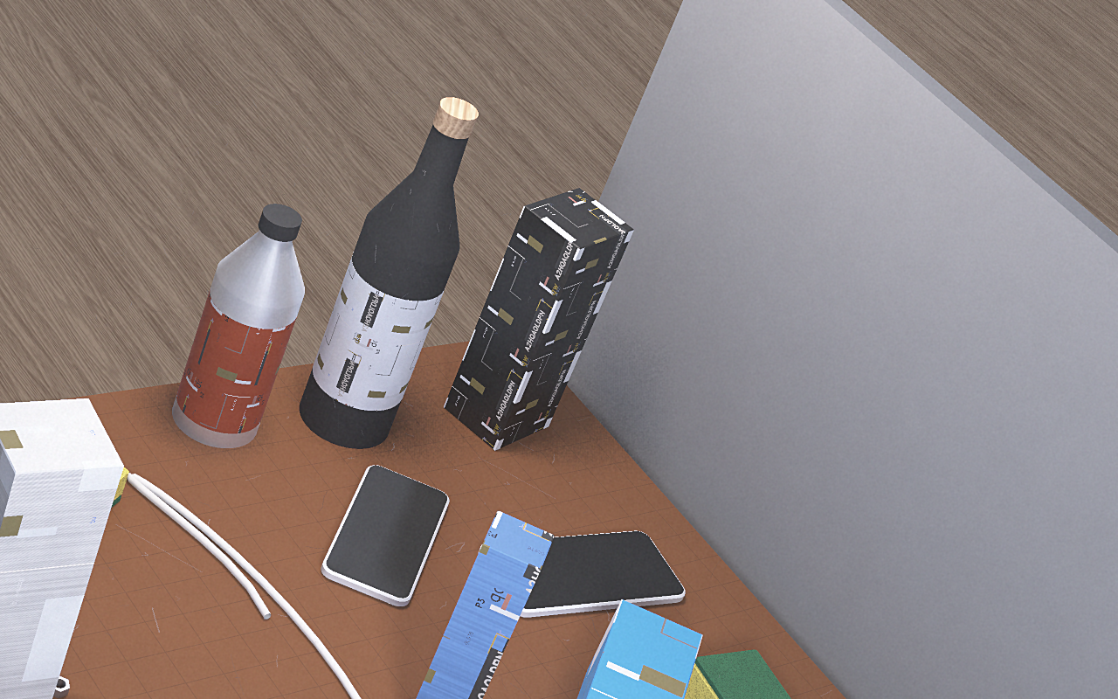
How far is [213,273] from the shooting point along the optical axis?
3.074 metres

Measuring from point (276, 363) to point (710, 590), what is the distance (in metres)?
0.395

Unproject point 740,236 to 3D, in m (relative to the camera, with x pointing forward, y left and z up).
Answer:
(1.875, -0.148, 0.093)

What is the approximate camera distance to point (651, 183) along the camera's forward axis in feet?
6.396

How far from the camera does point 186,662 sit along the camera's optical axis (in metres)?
1.572

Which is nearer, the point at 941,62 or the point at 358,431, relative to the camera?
the point at 358,431

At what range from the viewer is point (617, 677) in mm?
1596

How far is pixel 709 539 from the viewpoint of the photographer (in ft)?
6.380

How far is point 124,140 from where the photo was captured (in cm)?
326.1

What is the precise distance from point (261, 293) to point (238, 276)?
0.021 m

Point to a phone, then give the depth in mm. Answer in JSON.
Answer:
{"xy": [602, 575], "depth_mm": 1792}

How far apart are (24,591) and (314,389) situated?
1.437ft

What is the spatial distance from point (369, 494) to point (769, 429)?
1.111 ft

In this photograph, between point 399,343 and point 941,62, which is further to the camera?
point 941,62

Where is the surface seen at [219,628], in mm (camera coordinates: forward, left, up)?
(1610, 239, -196)

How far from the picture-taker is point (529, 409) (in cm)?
189.0

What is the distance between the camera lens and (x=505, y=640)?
152.1 centimetres

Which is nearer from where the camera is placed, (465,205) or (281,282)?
(281,282)
